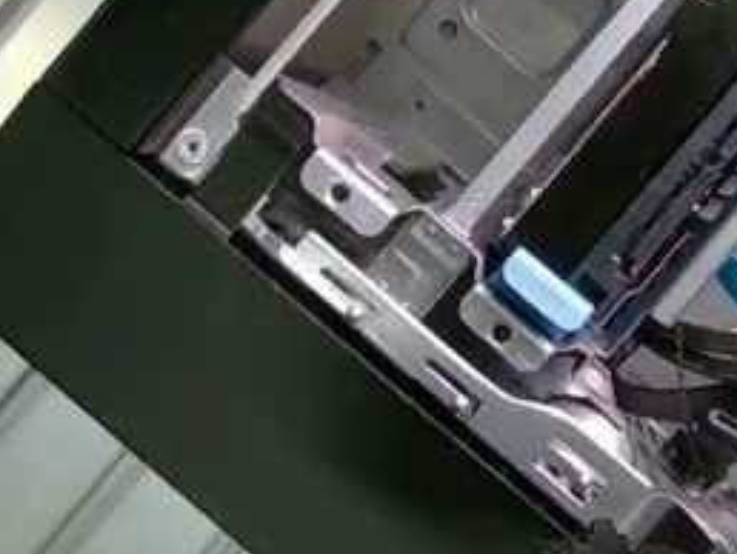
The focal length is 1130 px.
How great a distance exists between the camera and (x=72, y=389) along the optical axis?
18.9 centimetres

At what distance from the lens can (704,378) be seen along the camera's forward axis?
28.0 centimetres

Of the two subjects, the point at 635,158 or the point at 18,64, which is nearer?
the point at 635,158

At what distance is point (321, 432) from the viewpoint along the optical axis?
18.3 centimetres

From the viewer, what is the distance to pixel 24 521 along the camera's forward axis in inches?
15.01

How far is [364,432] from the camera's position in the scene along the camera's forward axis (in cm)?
18.2

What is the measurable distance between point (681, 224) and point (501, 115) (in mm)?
154

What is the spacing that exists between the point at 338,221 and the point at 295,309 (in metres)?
0.020

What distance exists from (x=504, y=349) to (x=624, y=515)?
0.109ft

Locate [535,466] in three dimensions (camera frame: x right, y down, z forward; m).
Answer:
(0.027, 0.030, 0.183)

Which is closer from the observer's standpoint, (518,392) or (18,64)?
(518,392)

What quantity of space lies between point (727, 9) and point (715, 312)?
0.165 m

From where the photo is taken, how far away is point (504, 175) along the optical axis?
7.57 inches

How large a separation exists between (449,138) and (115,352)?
17.6 centimetres

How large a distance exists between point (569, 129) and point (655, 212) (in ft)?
0.069

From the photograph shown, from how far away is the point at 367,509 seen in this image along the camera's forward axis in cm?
18.3

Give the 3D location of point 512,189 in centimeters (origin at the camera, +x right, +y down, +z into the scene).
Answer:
(2.5, -1.5, 19.5)

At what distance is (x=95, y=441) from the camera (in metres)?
0.375

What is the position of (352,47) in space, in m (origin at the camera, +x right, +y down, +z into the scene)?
(-0.004, -0.065, 0.321)

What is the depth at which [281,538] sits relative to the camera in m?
0.186
